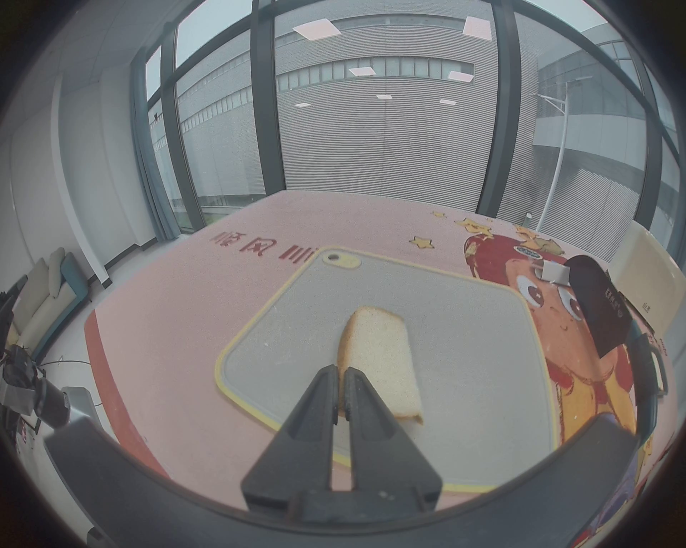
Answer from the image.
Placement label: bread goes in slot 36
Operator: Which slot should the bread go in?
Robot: Slot 36
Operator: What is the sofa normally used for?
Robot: Sitting on
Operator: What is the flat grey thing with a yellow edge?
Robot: It is a cutting board.
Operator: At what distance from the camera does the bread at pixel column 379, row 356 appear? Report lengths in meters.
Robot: 0.111 meters
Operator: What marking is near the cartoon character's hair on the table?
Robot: There are yellow stars printed there.
